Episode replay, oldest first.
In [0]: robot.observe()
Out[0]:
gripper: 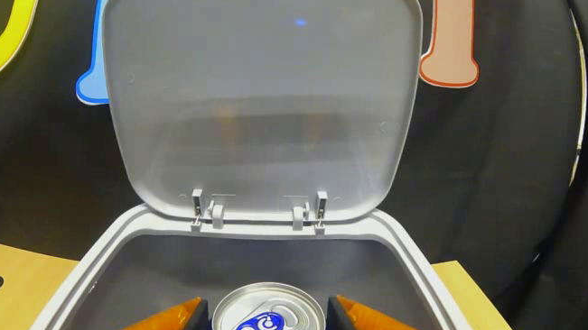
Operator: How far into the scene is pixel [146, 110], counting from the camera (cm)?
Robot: ~16.6 cm
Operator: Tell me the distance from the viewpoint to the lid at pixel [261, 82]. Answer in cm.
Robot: ~16.4 cm
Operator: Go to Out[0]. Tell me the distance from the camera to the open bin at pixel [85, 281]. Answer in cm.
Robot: ~12.3 cm
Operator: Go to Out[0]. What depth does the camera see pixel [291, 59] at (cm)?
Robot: ~15.7 cm
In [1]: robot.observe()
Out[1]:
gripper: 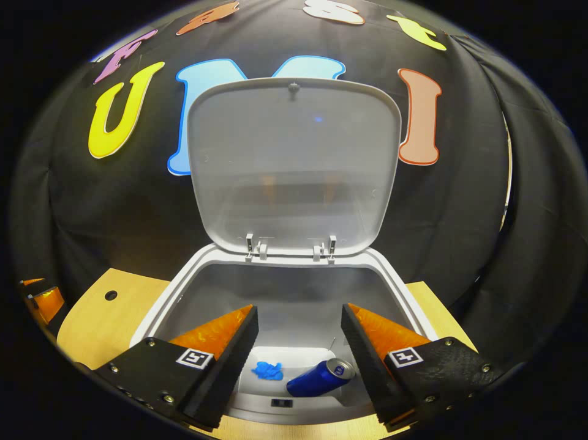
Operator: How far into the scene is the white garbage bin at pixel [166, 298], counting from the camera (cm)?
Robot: ~12.8 cm
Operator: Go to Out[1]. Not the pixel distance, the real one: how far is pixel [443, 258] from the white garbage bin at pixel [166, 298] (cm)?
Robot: ~69.5 cm
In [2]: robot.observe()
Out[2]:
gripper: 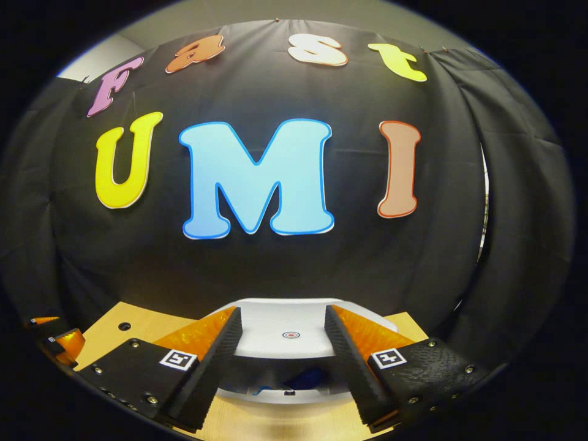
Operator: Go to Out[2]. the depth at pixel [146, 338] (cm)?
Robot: ~36.7 cm
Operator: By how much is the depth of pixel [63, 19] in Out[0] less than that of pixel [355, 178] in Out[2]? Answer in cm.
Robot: 18.5 cm
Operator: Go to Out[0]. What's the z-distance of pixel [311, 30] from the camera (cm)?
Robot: ~14.9 cm
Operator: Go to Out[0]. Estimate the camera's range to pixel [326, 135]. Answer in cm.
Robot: ~18.2 cm
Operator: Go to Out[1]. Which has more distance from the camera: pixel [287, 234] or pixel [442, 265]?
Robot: pixel [442, 265]
